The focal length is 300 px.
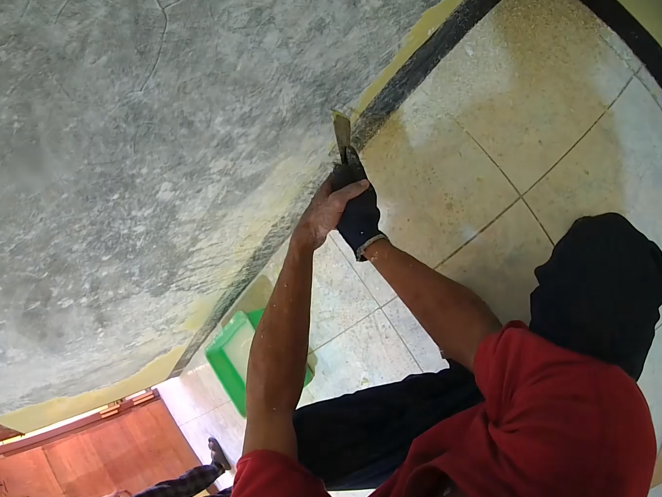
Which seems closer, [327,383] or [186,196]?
[186,196]

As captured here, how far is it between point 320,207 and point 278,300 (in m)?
0.14

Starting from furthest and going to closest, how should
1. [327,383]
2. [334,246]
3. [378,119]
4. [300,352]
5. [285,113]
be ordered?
[327,383], [334,246], [378,119], [285,113], [300,352]

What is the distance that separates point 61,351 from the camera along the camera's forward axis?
0.49 meters

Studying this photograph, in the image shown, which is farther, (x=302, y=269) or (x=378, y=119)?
(x=378, y=119)

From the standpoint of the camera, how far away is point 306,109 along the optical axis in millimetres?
429

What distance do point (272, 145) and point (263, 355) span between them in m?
0.32

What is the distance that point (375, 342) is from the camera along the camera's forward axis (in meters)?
0.70

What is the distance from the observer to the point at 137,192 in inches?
13.46

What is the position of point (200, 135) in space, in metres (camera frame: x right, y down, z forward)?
(-0.163, -0.147, 0.340)

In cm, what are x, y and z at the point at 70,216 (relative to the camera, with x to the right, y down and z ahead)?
(-33.3, -4.8, 28.0)

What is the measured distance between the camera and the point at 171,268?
22.27 inches

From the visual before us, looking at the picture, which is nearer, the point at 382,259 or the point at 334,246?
the point at 382,259

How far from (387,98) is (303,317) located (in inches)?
17.00

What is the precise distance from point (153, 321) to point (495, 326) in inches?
31.76

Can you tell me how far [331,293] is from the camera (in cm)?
76.2

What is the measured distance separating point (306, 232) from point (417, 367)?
0.45m

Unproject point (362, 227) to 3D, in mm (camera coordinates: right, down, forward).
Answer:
(47, -31, 438)

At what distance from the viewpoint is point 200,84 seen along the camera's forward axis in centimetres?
27.5

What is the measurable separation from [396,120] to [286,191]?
0.911 feet

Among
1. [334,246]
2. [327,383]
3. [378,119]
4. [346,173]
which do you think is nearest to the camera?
[346,173]

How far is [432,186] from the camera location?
0.57 m

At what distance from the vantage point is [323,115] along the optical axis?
46.8cm
